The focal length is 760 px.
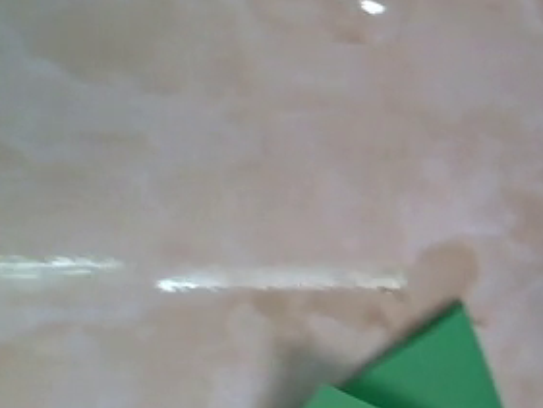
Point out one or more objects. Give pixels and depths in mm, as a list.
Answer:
- paper [437, 378]: 221 mm

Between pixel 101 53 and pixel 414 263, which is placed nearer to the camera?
pixel 101 53

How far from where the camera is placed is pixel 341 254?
0.679 ft

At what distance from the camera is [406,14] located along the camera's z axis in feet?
0.72

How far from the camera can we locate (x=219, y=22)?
192 millimetres

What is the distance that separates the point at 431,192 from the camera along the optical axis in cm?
22.2

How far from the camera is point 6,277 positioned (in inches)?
6.68

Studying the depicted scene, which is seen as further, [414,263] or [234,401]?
[414,263]

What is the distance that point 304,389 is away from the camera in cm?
20.1

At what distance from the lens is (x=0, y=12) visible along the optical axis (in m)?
0.17

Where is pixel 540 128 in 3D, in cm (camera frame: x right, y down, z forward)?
(8.9, -2.5, 24.3)

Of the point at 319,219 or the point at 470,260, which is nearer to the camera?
the point at 319,219

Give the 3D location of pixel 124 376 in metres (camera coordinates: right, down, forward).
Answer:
(-0.033, 0.039, 0.180)

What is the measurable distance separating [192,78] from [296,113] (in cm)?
2.9

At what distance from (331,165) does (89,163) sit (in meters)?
0.06

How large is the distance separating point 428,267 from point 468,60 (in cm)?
6.5

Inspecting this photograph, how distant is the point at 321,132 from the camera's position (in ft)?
0.67
